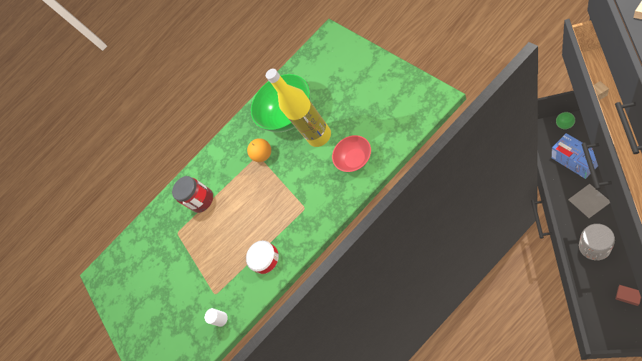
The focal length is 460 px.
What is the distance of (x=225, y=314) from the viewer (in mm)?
1224

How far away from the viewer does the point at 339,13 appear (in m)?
2.458

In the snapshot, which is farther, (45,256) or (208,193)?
(45,256)

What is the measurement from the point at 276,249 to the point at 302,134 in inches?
12.91

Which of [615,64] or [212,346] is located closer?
[615,64]

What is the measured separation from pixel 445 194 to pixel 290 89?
46.7 centimetres

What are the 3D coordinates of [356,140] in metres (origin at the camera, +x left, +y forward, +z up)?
(-0.098, 1.282, 0.110)

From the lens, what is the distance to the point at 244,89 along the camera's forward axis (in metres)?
2.493

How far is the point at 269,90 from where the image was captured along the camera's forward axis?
1.453 metres

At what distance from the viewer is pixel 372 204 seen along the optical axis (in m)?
1.903

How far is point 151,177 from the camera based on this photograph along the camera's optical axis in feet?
8.149

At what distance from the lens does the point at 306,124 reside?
1.250 m

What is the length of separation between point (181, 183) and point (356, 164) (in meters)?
0.519

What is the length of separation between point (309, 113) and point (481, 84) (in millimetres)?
1032

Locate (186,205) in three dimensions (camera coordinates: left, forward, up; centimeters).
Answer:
(39.7, 136.6, -7.5)

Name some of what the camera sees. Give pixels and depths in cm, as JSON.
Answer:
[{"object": "jar", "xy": [192, 194], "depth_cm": 133.8}, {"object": "can", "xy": [262, 257], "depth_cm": 122.0}, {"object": "cylinder", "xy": [216, 317], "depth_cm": 118.2}, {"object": "bottle", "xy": [299, 111], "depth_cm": 120.0}]

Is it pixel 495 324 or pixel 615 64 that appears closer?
pixel 615 64

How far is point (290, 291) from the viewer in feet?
6.168
